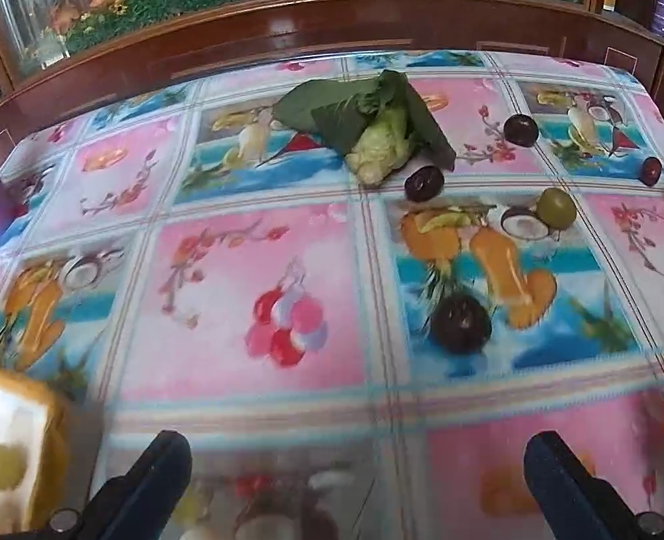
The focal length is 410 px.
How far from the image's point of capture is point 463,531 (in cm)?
12.4

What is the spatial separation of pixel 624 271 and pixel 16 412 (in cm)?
36.3

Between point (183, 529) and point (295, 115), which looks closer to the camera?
point (183, 529)

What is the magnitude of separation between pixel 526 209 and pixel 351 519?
0.682 feet

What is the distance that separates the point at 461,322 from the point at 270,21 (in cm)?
104.8

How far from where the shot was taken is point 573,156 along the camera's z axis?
0.28m

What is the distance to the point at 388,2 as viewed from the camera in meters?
0.90

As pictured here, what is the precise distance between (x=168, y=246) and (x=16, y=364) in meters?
0.13

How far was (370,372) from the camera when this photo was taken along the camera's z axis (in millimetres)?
175

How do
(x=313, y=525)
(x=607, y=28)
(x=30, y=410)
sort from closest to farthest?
(x=313, y=525)
(x=30, y=410)
(x=607, y=28)

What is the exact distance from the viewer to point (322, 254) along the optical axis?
0.742 feet

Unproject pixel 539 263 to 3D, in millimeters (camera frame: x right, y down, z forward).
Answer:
(116, -6, 209)

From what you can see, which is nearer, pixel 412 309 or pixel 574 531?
pixel 574 531

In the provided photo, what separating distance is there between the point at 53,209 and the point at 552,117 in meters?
0.45

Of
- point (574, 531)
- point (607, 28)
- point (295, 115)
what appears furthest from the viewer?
point (607, 28)

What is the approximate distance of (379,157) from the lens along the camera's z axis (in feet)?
0.79

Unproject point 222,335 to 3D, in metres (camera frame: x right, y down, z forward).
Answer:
(-0.055, 0.032, 0.196)

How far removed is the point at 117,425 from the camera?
16.7 cm

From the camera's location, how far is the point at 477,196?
250mm

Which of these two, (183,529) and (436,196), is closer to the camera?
(183,529)

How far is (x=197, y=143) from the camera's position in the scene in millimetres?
329

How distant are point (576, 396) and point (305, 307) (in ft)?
0.45

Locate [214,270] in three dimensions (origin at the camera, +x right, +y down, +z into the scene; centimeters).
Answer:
(-6.7, -0.1, 22.7)
